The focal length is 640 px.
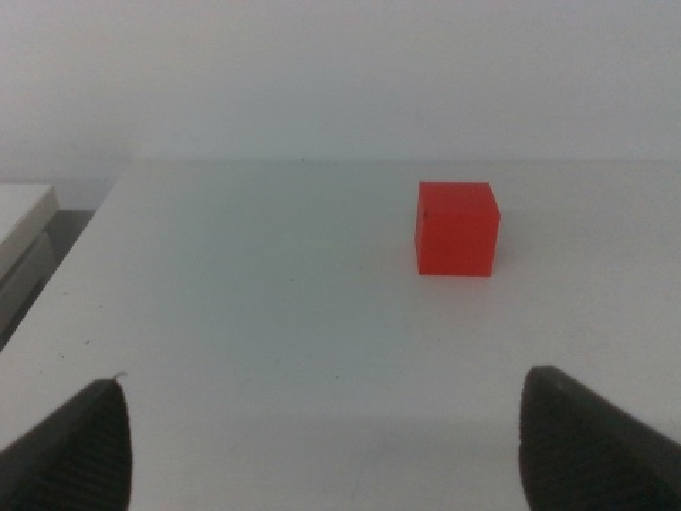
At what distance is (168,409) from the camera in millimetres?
342

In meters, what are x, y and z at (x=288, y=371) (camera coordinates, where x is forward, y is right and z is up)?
(0.370, -0.030, -0.067)

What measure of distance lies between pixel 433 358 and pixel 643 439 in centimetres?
29.4

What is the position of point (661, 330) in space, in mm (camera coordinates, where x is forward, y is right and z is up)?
(417, 200, -47)

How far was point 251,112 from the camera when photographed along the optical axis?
1.977 ft

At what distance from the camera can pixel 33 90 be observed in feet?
1.92

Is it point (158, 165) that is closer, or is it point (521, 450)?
point (521, 450)

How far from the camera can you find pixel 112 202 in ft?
1.84

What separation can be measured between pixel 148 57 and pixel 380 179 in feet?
0.78

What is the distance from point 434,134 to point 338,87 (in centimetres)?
10.3

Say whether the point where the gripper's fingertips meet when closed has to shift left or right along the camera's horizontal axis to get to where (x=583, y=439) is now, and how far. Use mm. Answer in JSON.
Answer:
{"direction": "right", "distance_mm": 39}

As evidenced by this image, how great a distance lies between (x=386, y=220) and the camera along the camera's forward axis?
53.3 cm

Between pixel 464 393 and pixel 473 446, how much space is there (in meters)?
0.04

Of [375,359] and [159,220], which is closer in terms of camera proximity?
[375,359]

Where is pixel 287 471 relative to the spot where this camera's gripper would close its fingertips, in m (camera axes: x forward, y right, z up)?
(0.189, -0.023, -0.073)

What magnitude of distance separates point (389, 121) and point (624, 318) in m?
0.28

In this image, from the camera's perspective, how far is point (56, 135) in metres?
0.61

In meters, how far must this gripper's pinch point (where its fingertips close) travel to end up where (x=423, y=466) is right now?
0.21

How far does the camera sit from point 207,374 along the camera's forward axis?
1.198 feet

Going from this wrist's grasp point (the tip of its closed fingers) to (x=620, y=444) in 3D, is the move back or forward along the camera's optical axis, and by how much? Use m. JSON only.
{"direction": "back", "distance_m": 0.030}

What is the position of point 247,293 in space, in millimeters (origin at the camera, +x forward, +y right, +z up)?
(435, -63, -26)

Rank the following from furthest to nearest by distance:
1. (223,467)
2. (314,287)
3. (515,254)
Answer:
(515,254) → (314,287) → (223,467)

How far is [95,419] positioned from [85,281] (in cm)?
37.5

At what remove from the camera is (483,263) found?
17.82 inches

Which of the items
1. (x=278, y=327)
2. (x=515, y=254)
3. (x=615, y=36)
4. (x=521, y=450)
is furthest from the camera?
(x=615, y=36)

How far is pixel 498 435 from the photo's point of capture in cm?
33.3

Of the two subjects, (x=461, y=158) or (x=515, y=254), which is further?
(x=461, y=158)
